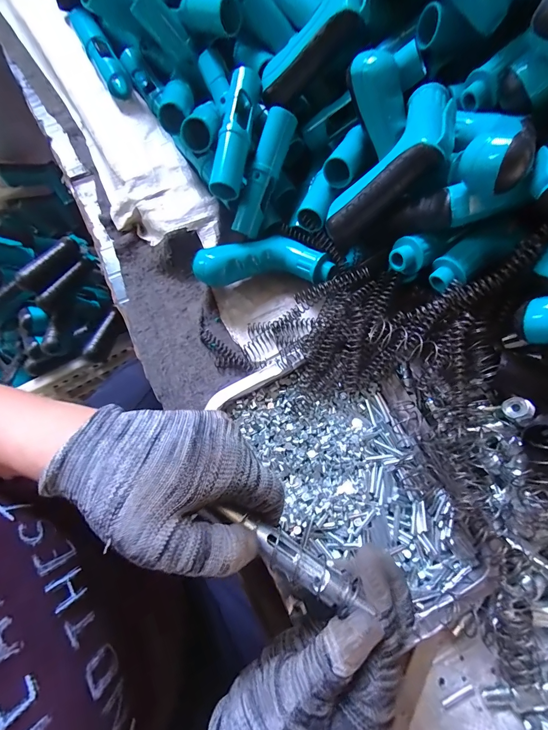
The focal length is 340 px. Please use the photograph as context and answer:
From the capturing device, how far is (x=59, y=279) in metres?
0.534

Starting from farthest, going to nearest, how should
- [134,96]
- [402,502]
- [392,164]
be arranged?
1. [134,96]
2. [402,502]
3. [392,164]

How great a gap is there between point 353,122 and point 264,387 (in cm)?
27.9

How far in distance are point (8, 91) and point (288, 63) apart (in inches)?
25.49

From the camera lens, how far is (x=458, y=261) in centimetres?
27.8

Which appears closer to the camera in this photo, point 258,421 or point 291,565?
point 291,565

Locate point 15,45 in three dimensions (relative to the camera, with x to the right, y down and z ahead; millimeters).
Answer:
(-370, -459, 481)

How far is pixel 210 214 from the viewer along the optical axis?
14.49 inches

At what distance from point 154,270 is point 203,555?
1.035 feet

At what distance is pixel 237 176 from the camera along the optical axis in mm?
328

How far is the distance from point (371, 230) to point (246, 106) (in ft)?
0.595

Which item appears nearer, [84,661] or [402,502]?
[84,661]

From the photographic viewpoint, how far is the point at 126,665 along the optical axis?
334 mm

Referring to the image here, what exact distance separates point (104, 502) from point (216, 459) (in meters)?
0.059

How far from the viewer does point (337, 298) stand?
0.329 metres

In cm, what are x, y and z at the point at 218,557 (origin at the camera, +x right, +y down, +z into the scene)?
(-2.7, 9.4, 16.3)

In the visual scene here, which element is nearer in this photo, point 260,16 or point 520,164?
point 520,164

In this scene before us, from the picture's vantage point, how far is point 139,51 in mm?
401

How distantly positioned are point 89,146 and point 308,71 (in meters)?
0.293

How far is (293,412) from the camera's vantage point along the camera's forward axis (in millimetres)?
331

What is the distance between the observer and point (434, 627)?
0.268m

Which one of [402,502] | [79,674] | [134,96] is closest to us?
[79,674]

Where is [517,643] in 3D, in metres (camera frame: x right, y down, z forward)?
(0.200, 0.229, 0.276)
